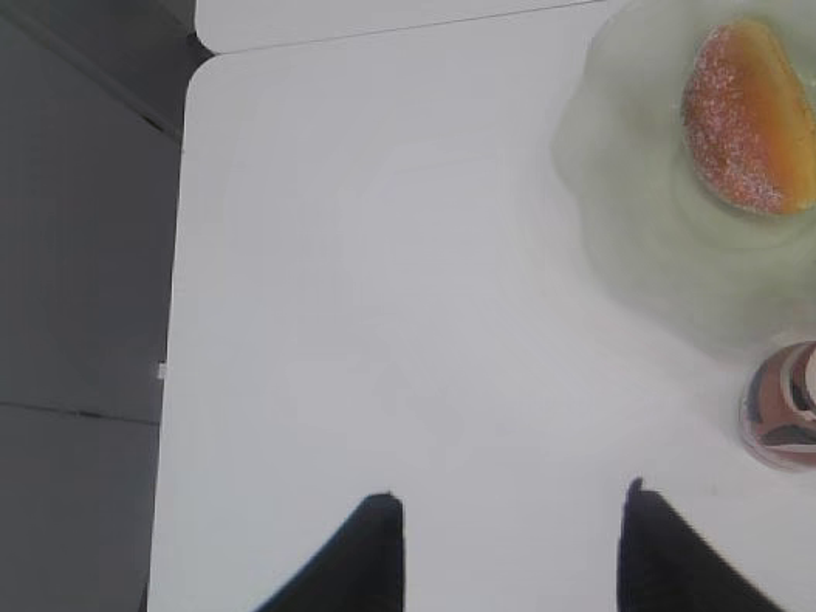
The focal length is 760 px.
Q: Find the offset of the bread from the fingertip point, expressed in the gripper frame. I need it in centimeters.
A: right by 12.7 cm, up by 3.5 cm, forward by 30.8 cm
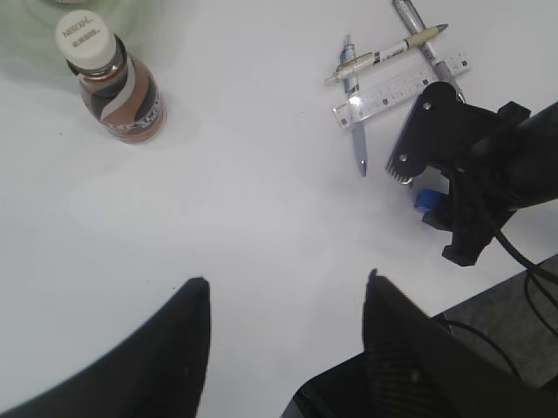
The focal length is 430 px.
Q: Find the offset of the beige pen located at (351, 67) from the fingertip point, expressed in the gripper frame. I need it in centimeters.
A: right by 6.7 cm, up by 3.7 cm, forward by 34.9 cm
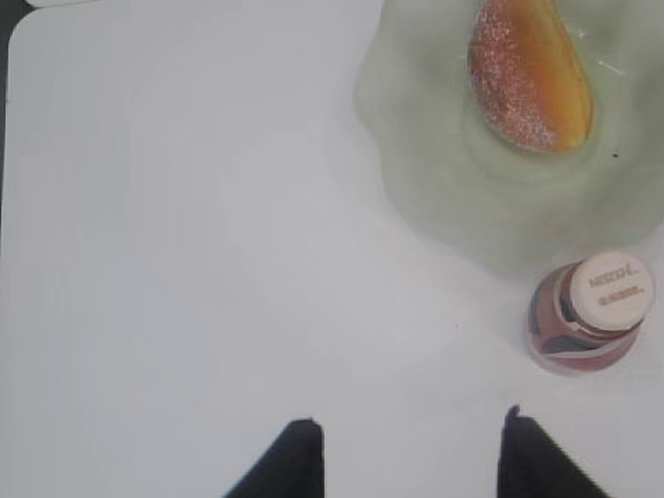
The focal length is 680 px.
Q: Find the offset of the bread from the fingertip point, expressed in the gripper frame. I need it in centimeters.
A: right by 7.0 cm, up by 5.0 cm, forward by 31.9 cm
